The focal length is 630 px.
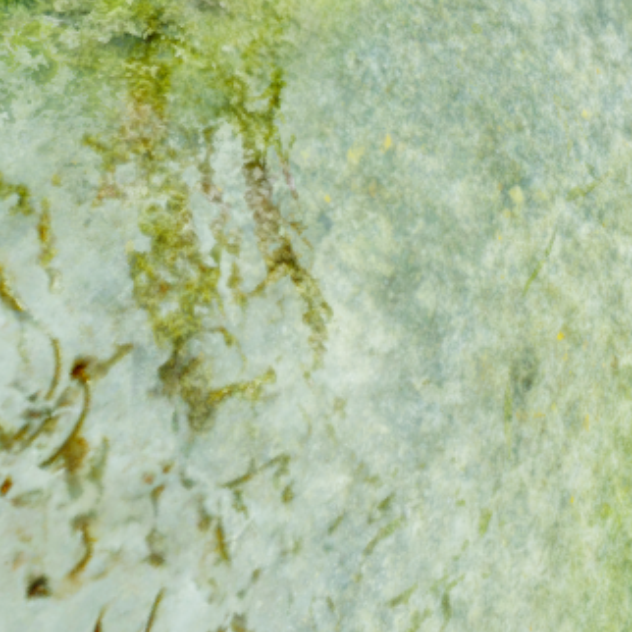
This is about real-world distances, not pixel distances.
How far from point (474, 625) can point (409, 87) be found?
91.8 inches

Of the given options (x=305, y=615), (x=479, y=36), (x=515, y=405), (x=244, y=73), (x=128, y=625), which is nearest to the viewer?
(x=128, y=625)

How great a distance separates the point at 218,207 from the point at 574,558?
7.42ft

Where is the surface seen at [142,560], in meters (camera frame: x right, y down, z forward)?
(-0.55, 0.80, 2.20)

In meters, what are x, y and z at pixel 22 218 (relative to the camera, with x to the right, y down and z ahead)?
(-0.97, -0.33, 2.27)

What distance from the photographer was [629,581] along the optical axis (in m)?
3.02

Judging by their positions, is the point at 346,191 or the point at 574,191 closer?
the point at 346,191

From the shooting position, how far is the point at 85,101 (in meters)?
2.37

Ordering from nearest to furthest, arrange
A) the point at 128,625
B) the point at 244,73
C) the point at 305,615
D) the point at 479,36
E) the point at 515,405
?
1. the point at 128,625
2. the point at 305,615
3. the point at 244,73
4. the point at 515,405
5. the point at 479,36

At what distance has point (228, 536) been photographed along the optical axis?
7.45ft

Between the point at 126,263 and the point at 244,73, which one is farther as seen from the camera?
the point at 244,73

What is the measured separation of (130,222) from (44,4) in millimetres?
868

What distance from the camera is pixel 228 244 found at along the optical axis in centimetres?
241

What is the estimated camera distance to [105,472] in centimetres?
222

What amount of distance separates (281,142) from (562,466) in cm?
194

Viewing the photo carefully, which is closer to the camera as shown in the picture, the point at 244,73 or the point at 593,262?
the point at 244,73

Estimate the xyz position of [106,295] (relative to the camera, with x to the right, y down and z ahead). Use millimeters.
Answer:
(-701, -76, 2293)

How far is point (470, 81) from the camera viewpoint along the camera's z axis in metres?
2.88

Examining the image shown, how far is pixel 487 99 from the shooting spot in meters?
2.91

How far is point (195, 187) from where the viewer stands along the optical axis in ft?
7.88

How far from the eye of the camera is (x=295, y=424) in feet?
7.85

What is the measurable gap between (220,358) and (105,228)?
1.98 feet

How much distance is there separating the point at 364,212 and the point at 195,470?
3.89 ft
